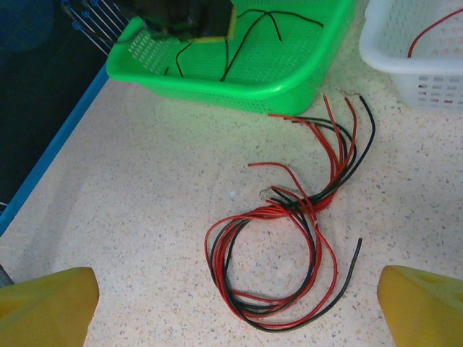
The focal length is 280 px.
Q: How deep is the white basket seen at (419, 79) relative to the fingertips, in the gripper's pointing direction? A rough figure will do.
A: Roughly 18cm.
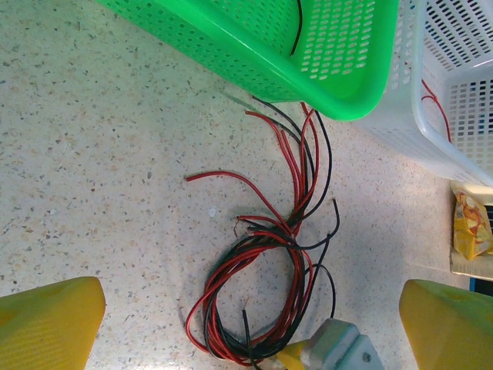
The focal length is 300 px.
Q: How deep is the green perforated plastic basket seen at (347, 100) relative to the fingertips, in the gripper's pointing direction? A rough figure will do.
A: Roughly 17cm.
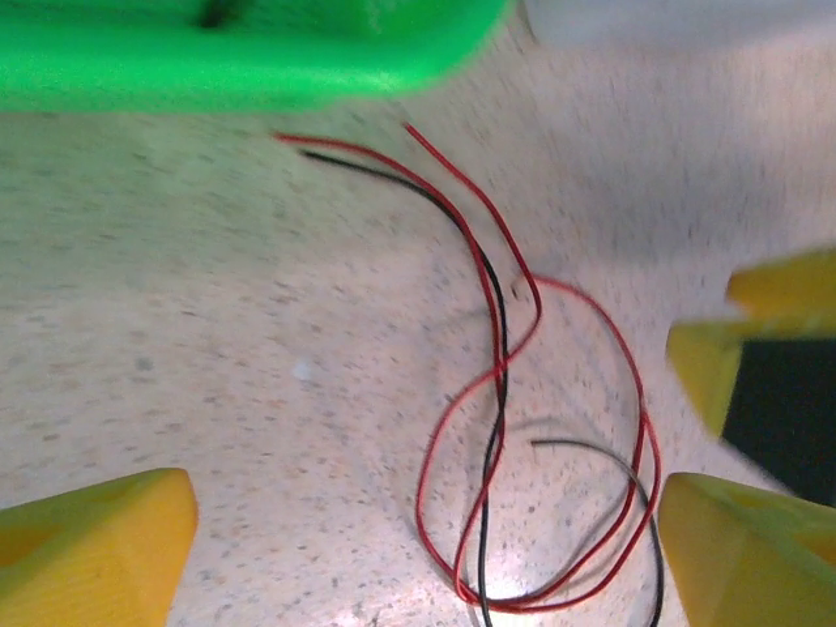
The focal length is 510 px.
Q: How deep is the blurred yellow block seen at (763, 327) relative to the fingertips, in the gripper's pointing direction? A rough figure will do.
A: Roughly 7cm.
